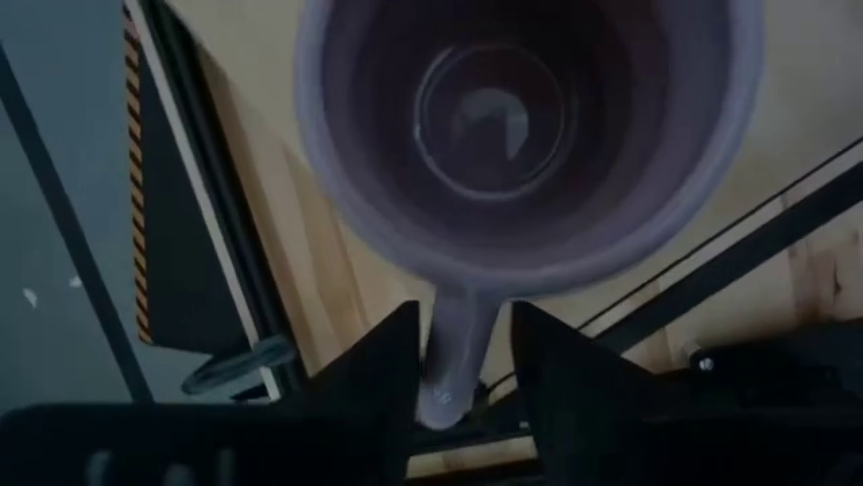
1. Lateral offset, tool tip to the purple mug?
right 1.7 cm
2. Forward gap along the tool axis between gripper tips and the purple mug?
4.2 cm
